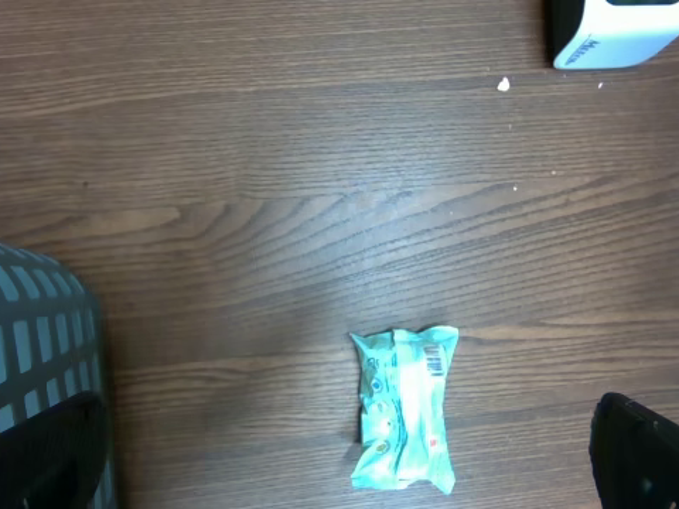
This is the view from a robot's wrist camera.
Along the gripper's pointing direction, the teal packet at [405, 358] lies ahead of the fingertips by 0.212 m.
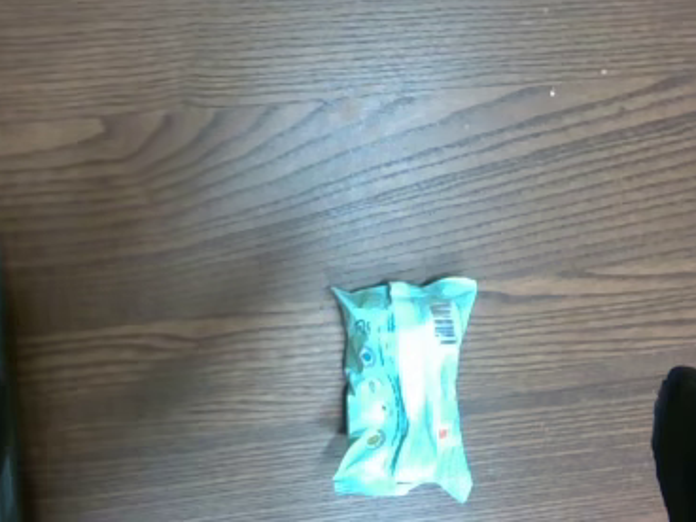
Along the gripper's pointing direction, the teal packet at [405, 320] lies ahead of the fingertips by 0.212 m.
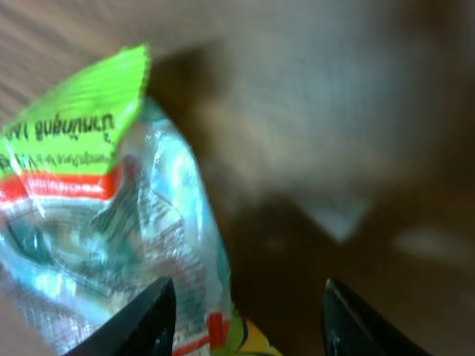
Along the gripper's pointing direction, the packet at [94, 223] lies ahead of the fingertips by 0.009 m.
